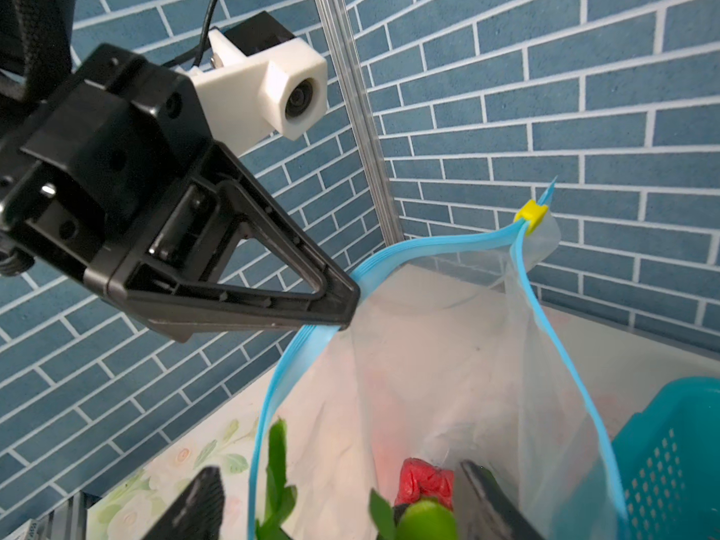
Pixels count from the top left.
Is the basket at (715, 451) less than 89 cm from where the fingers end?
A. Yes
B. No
A
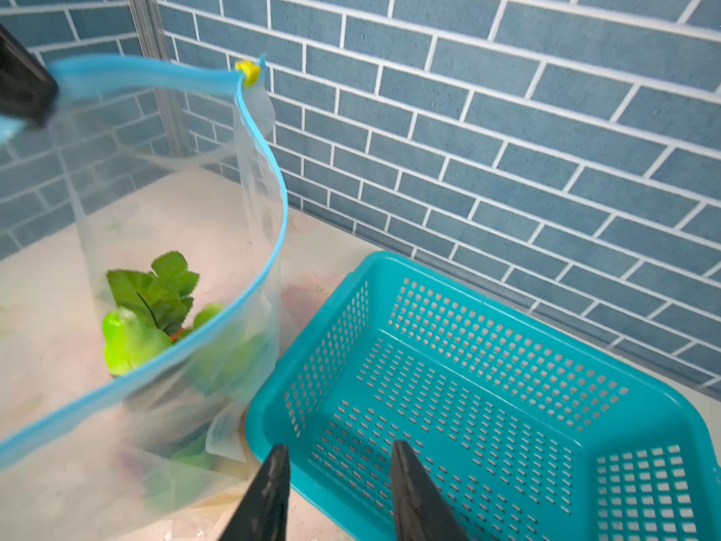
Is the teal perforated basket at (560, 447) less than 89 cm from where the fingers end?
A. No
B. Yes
B
